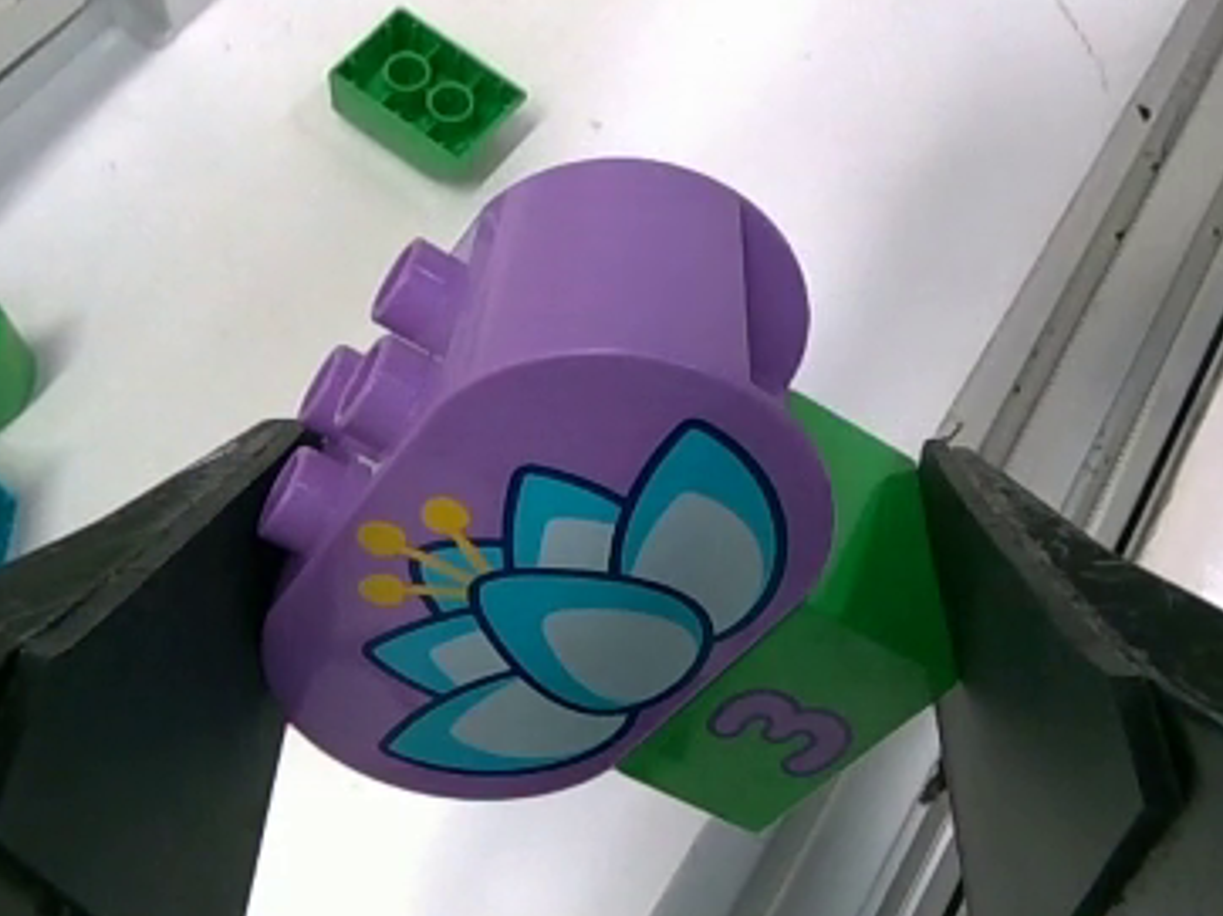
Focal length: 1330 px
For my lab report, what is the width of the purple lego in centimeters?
4.9 centimetres
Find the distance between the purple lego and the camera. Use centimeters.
11.1 centimetres
